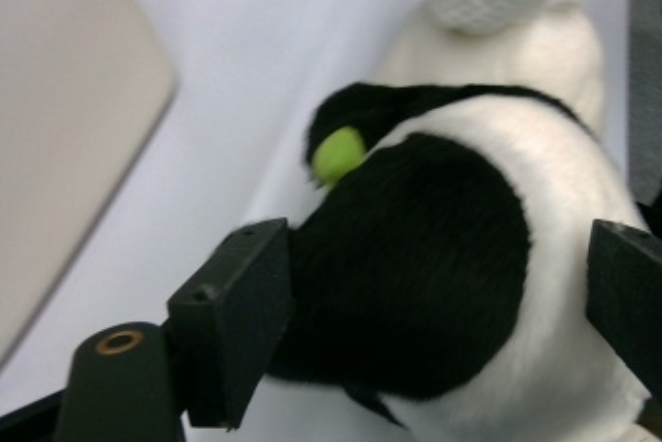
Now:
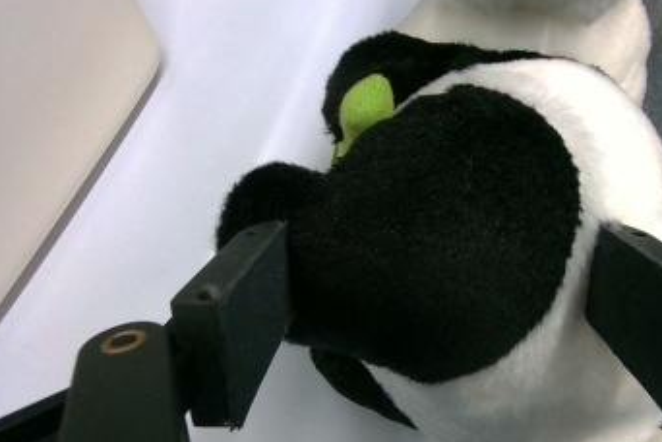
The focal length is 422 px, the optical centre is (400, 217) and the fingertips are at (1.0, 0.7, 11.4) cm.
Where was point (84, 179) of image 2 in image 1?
[109, 191]
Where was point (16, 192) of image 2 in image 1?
[50, 205]
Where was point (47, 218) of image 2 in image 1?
[77, 227]
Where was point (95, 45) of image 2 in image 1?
[116, 74]
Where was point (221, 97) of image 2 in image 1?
[231, 117]
